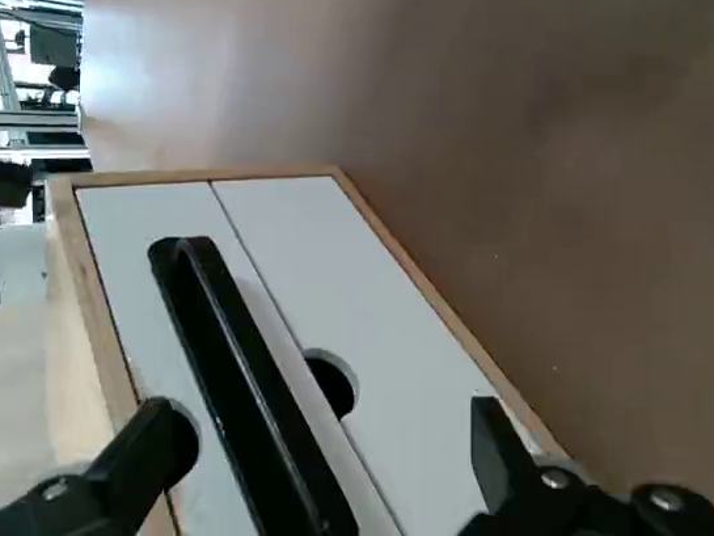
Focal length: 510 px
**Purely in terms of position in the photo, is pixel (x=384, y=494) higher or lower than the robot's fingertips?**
lower

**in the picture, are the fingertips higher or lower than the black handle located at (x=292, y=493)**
higher

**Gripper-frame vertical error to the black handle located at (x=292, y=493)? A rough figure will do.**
0.05 m down

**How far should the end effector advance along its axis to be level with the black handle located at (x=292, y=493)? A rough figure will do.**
0.02 m

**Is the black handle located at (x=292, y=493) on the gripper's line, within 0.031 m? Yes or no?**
no

